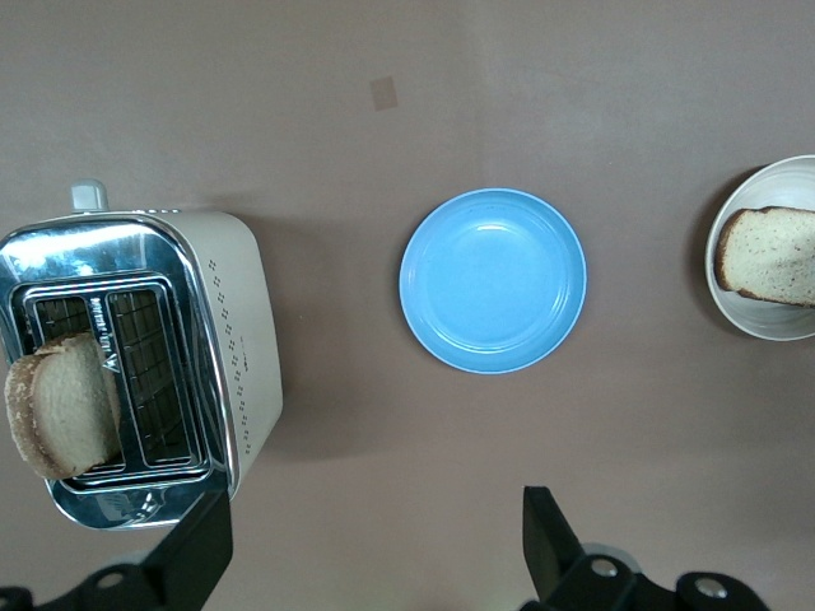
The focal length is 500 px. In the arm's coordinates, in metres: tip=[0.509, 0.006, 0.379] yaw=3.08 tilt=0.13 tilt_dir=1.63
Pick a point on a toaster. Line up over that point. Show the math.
Toaster: at (166, 285)
Going straight down, the gripper lands at: (396, 289)
Error right in the picture ≈ -0.162 m
Error up in the picture ≈ 0.039 m
Picture right, in the arm's axes = (cos(yaw), sin(yaw)) = (cos(3.08), sin(3.08)) = (-0.998, 0.062)
Picture up, in the arm's axes = (-sin(yaw), cos(yaw)) = (-0.062, -0.998)
Move = error right × picture right + error up × picture up = -0.162 × (-0.998, 0.062) + 0.039 × (-0.062, -0.998) = (0.159, -0.049) m
Target = tip + move = (0.509, 0.006) + (0.159, -0.049) = (0.668, -0.043) m
Length of the move = √(0.159² + (-0.049)²) = 0.166 m
Lined up to begin with (within 0.02 m)? 0.166 ≥ 0.02, so no
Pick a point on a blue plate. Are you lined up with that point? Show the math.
Blue plate: at (493, 266)
Going straight down, the gripper lands at: (396, 289)
Error right in the picture ≈ 0.106 m
Error up in the picture ≈ 0.024 m
Picture right, in the arm's axes = (cos(yaw), sin(yaw)) = (cos(3.08), sin(3.08)) = (-0.998, 0.062)
Picture up, in the arm's axes = (-sin(yaw), cos(yaw)) = (-0.062, -0.998)
Move = error right × picture right + error up × picture up = 0.106 × (-0.998, 0.062) + 0.024 × (-0.062, -0.998) = (-0.107, -0.017) m
Target = tip + move = (0.509, 0.006) + (-0.107, -0.017) = (0.402, -0.011) m
Length of the move = √((-0.107)² + (-0.017)²) = 0.108 m
Lined up (within 0.02 m)? 0.108 ≥ 0.02, so no
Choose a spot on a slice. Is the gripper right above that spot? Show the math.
Slice: at (60, 391)
Going straight down, the gripper lands at: (396, 289)
Error right in the picture ≈ -0.235 m
Error up in the picture ≈ -0.031 m
Picture right, in the arm's axes = (cos(yaw), sin(yaw)) = (cos(3.08), sin(3.08)) = (-0.998, 0.062)
Picture up, in the arm's axes = (-sin(yaw), cos(yaw)) = (-0.062, -0.998)
Move = error right × picture right + error up × picture up = -0.235 × (-0.998, 0.062) + (-0.031) × (-0.062, -0.998) = (0.236, 0.016) m
Target = tip + move = (0.509, 0.006) + (0.236, 0.016) = (0.745, 0.022) m
Length of the move = √(0.236² + 0.016²) = 0.237 m
Lined up (within 0.02 m)? 0.237 ≥ 0.02, so no
